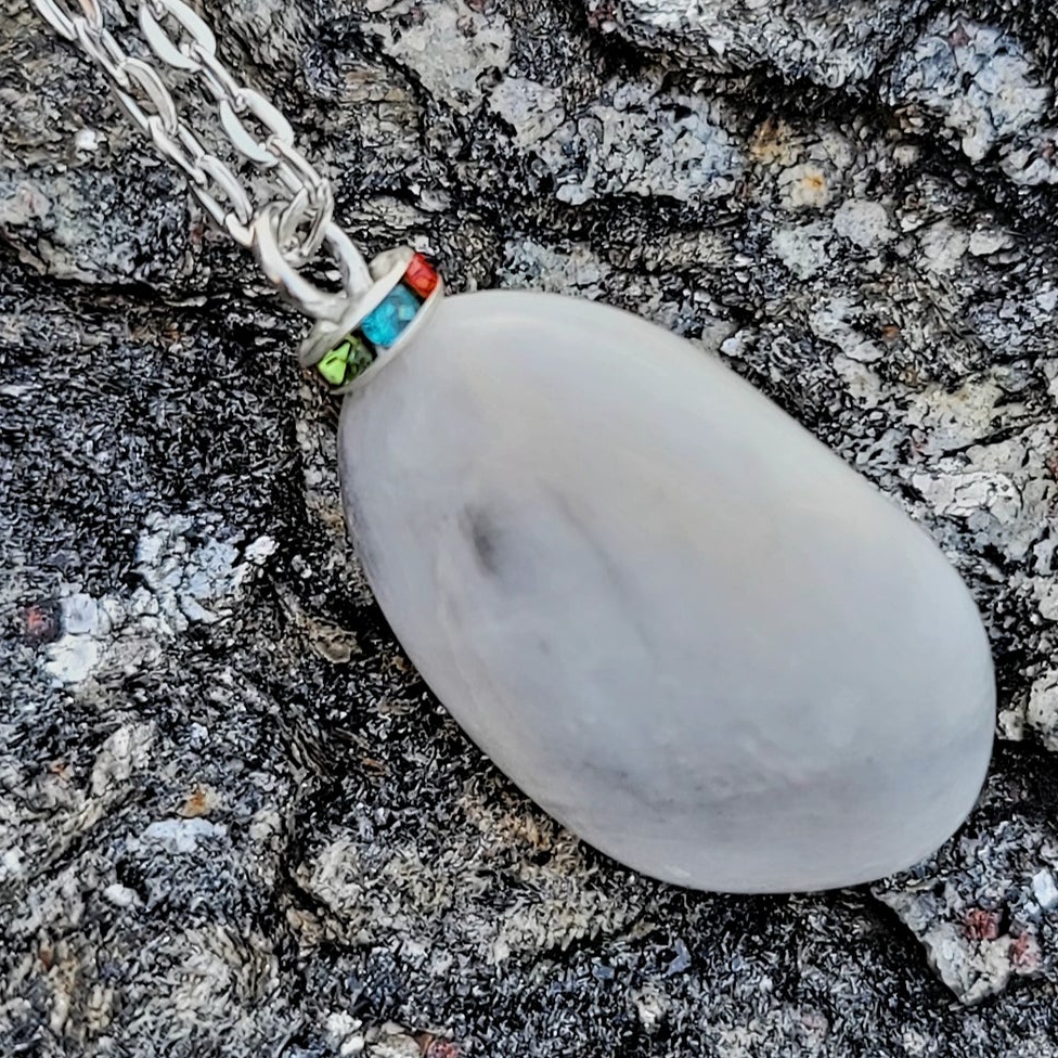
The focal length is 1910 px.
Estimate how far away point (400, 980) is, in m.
0.078
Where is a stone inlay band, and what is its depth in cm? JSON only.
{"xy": [375, 320], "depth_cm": 7.3}
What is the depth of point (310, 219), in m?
0.073
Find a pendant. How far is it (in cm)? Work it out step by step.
Location: (655, 589)
Opposite edges: (349, 331), (942, 838)
Apparent size = √((942 − 349)² + (838 − 331)²) = 780 px
Real size ≈ 3.0 cm
Depth = focal length × real size / apparent size = 1910 × 3.0 / 780 = 7.3 cm
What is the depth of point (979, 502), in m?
0.080
